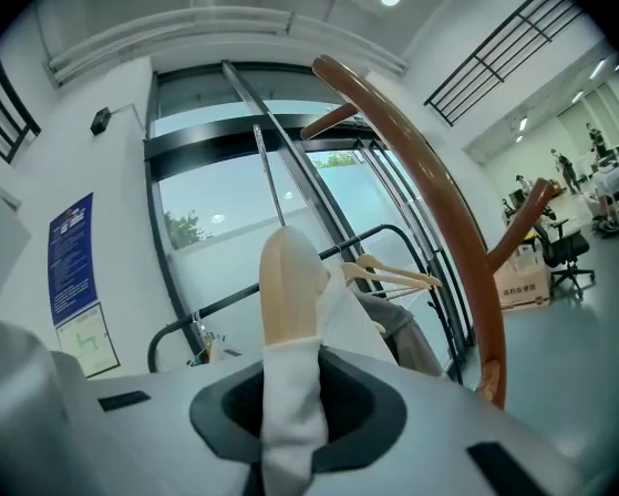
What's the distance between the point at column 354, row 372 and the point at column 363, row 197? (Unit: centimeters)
135.6 cm.
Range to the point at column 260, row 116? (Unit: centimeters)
108.2 cm.
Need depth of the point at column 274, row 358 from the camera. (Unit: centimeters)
8.3 cm.
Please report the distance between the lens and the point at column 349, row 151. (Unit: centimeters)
146.2 cm.
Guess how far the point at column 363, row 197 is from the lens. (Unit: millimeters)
1277 mm.
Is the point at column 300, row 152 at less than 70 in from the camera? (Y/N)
Y.
